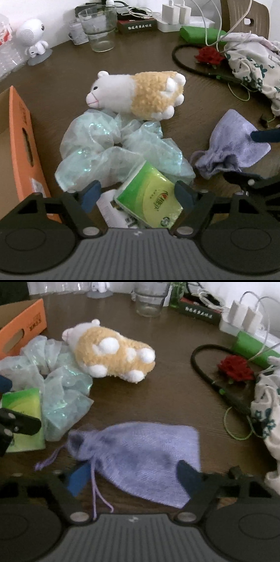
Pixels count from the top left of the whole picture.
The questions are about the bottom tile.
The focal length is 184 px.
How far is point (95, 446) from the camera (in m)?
0.164
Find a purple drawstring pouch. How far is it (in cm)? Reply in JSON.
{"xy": [141, 456], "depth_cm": 16.5}
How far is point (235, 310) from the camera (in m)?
0.308
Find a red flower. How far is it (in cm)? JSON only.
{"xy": [233, 368], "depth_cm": 24.4}
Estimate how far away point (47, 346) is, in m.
0.202
